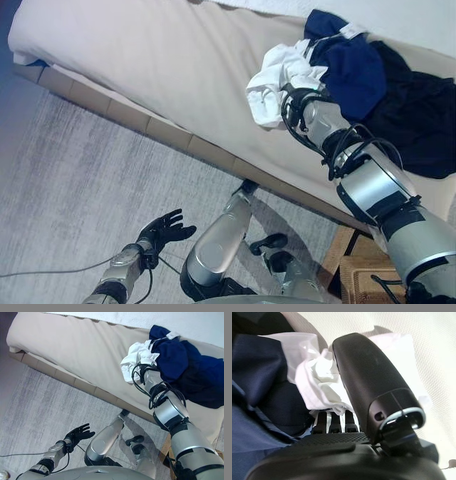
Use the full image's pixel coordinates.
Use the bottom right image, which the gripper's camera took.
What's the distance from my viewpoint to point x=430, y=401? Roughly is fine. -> ~185 mm
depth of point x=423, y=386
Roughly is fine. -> ~166 mm
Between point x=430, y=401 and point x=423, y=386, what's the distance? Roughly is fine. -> ~40 mm
